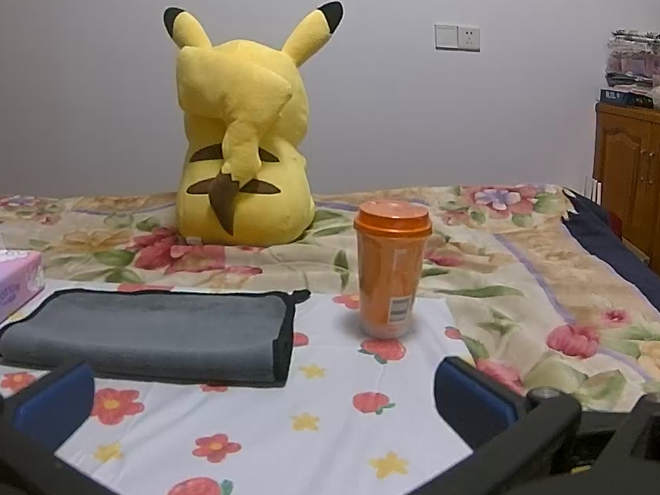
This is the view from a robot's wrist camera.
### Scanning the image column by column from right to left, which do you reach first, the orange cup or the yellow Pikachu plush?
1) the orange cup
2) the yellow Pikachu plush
1

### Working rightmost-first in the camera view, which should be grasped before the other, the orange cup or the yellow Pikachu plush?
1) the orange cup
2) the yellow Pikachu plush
1

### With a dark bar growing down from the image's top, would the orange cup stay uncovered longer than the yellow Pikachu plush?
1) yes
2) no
1

